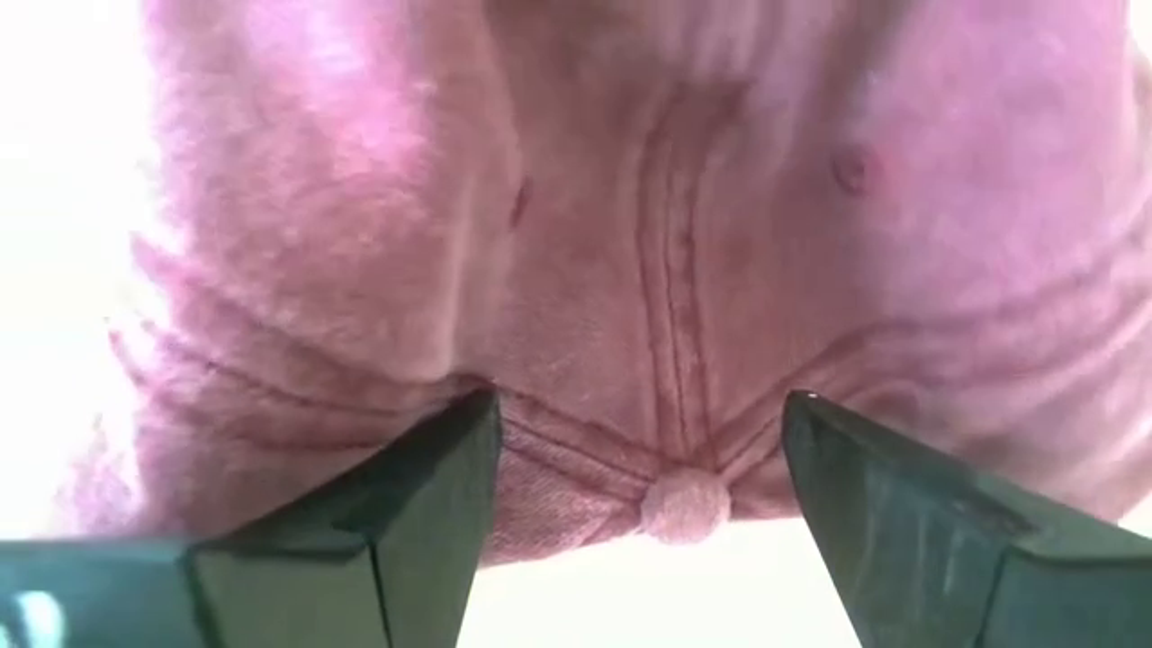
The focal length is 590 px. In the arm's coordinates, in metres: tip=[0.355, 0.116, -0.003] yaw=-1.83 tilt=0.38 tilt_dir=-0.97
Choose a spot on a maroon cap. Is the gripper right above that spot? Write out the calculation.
Maroon cap: pixel (629, 215)
Spot straight below the gripper: (619, 414)
Offset right in the picture ≈ 0.002 m
Offset up in the picture ≈ 0.039 m
Picture right, in the arm's axes = (cos(yaw), sin(yaw)) = (cos(-1.83), sin(-1.83)) = (-0.256, -0.967)
Picture up, in the arm's axes = (-sin(yaw), cos(yaw)) = (0.967, -0.256)
Move = offset right · picture right + offset up · picture up = 0.002 · (-0.256, -0.967) + 0.039 · (0.967, -0.256) = (0.037, -0.012) m
Target = tip + move = (0.355, 0.116) + (0.037, -0.012) = (0.392, 0.104) m
Distance to move = √(0.037² + (-0.012)²) = 0.039 m
Lined up (within 0.02 m)? 0.039 ≥ 0.02, so no
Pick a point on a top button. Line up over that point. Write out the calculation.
Top button: pixel (684, 504)
Spot straight below the gripper: (619, 414)
Offset right in the picture ≈ 0.013 m
Offset up in the picture ≈ -0.018 m
Picture right, in the arm's axes = (cos(yaw), sin(yaw)) = (cos(-1.83), sin(-1.83)) = (-0.256, -0.967)
Picture up, in the arm's axes = (-sin(yaw), cos(yaw)) = (0.967, -0.256)
Move = offset right · picture right + offset up · picture up = 0.013 · (-0.256, -0.967) + (-0.018) · (0.967, -0.256) = (-0.021, -0.008) m
Target = tip + move = (0.355, 0.116) + (-0.021, -0.008) = (0.334, 0.108) m
Distance to move = √((-0.021)² + (-0.008)²) = 0.022 m
Already lined up (within 0.02 m)? 0.022 ≥ 0.02, so no
